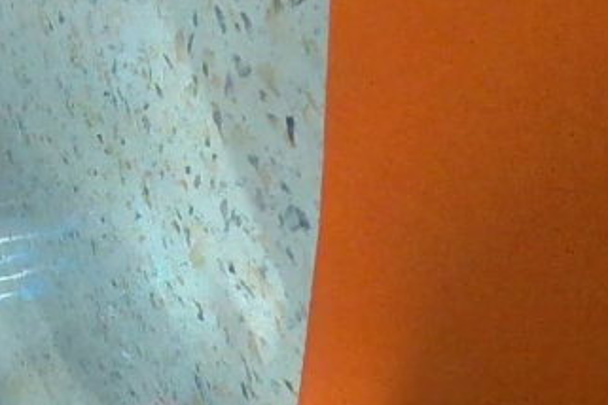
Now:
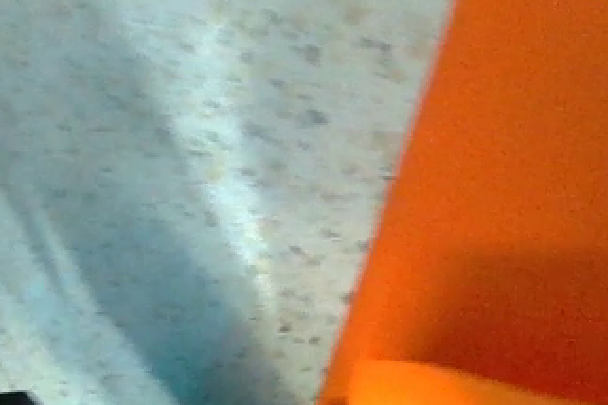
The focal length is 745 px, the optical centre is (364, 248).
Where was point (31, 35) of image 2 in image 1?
[8, 44]
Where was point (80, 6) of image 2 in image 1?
[38, 16]
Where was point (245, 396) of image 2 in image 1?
out of view
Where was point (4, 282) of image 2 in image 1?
[33, 309]
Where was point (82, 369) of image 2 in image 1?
out of view
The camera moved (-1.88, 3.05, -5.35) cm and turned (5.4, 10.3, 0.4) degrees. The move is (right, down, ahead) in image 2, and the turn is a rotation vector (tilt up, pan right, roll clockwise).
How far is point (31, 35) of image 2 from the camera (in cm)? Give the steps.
Match in image 1: (8, 44)
Lens distortion: small
Corrected for the turn = (8, 44) rotated by (-5.4, -10.3, -0.4) degrees = (-165, 103)
Shift in x = -165 - 31 = -196 px
Pixels from centre = -165 - 364 = -529 px
Depth = (focal length · move right - pixels from centre · move ahead) / shift = (745 · (-1.88) - (-529) · (-5.35)) / (-196) = (-1400.6 - 2830.15) / (-196) = -4230.75 / (-196) = 21.6 cm
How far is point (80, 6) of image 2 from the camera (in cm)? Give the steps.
Match in image 1: (38, 16)
Lens distortion: small
Corrected for the turn = (38, 16) rotated by (-5.4, -10.3, -0.4) degrees = (-127, 75)
Shift in x = -127 - 80 = -207 px
Pixels from centre = -127 - 364 = -491 px
Depth = (focal length · move right - pixels from centre · move ahead) / shift = (745 · (-1.88) - (-491) · (-5.35)) / (-207) = (-1400.6 - 2626.85) / (-207) = -4027.45 / (-207) = 19.5 cm
